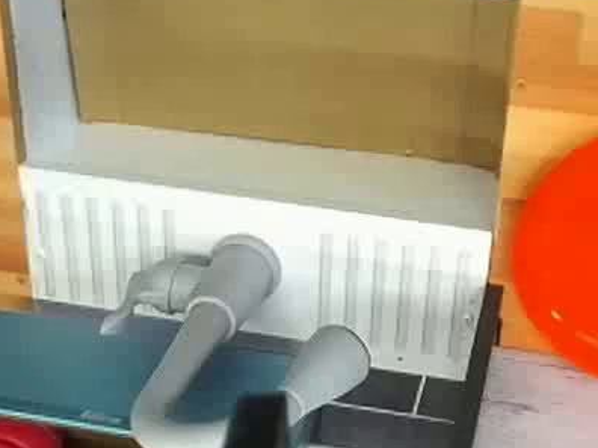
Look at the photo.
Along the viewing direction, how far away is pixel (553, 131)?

66.8 centimetres

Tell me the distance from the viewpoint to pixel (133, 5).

83.8 centimetres

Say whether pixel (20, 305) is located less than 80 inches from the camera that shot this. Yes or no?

yes

